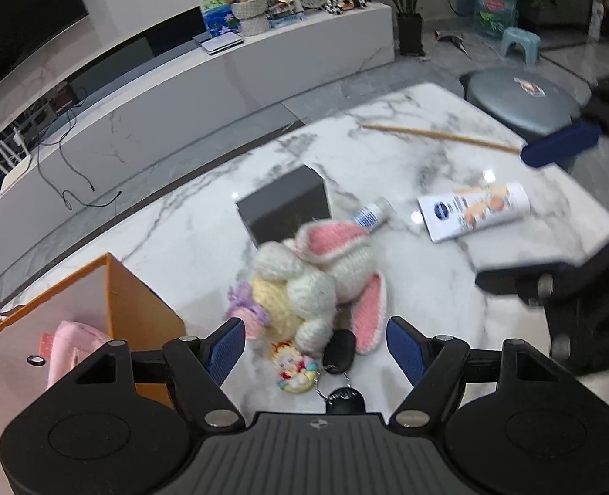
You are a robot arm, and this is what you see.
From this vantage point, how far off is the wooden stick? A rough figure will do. About 0.38 m.
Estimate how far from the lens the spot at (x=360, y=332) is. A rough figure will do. I'd estimate 0.25 m.
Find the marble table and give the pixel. (x=177, y=234)
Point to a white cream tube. (x=475, y=212)
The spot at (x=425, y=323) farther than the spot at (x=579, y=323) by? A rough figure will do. Roughly 0.18 m farther from the camera.
